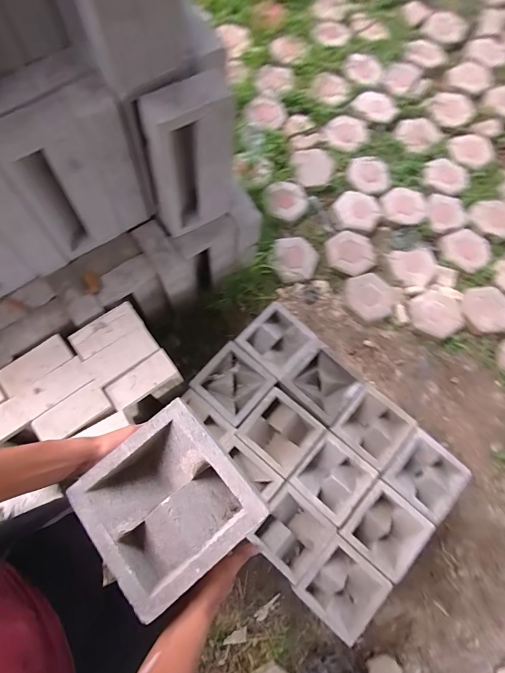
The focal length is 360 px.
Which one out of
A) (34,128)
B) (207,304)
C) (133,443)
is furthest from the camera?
(207,304)

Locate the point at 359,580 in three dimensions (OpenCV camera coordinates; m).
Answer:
(0.305, 0.712, 1.018)

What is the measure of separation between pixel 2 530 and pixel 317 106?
209.8 centimetres

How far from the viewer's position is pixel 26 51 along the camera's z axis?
2.827 ft

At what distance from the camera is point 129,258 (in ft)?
3.72

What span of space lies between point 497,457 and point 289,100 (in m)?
1.85

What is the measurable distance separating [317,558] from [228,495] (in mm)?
681

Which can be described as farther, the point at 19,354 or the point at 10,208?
the point at 19,354

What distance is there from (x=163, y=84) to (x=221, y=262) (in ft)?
1.90

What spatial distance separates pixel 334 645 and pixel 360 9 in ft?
10.12

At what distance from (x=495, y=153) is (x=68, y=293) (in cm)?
210.2

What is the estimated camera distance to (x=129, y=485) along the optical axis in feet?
1.62

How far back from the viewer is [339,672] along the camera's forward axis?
1.12 m

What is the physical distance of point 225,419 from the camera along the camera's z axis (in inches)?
43.32

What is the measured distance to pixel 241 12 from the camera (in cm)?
209.4

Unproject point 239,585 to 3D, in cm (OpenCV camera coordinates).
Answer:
(-5.1, 88.7, 121.5)

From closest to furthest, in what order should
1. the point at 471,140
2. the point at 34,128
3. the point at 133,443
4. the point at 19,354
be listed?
the point at 133,443 < the point at 34,128 < the point at 19,354 < the point at 471,140

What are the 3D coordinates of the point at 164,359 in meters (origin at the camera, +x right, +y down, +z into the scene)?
(-0.264, 0.075, 1.033)

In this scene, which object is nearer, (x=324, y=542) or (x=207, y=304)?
(x=324, y=542)

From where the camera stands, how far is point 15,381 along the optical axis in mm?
956

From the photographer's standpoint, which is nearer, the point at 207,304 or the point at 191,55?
the point at 191,55

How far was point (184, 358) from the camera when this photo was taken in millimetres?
1464

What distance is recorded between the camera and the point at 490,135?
6.433ft
